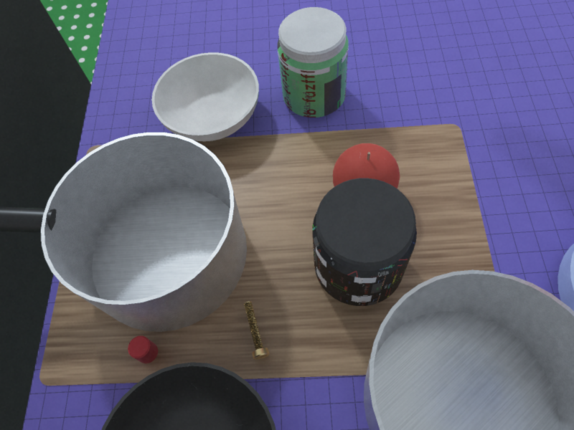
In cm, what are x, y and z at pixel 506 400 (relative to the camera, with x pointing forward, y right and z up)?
(41.4, 18.8, -15.9)

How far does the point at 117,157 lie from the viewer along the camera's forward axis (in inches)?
18.74

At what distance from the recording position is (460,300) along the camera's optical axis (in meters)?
0.427

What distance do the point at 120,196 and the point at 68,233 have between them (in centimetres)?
7.6

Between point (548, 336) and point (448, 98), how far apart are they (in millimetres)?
301

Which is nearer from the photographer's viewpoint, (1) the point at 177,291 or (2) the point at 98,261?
(1) the point at 177,291

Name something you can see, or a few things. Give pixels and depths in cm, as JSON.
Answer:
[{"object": "bolt", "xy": [255, 333], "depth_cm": 44.9}, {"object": "cylinder", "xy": [143, 349], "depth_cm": 43.5}, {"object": "jar", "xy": [313, 61], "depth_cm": 49.6}, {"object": "pot", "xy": [143, 231], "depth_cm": 51.6}]

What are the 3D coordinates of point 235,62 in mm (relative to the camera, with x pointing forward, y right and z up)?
(579, -61, 183)

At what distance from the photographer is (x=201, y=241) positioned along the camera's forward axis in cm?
50.6

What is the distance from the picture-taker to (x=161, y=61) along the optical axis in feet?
2.101

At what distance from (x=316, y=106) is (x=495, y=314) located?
289 mm

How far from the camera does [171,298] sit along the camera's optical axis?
395 mm

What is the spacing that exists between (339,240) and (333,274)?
0.039 meters

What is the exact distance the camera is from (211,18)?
67.2cm

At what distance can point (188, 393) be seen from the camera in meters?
0.423

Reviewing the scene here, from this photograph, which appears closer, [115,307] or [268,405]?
[115,307]

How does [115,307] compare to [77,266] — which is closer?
[115,307]

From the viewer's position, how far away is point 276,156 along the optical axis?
55.4 centimetres
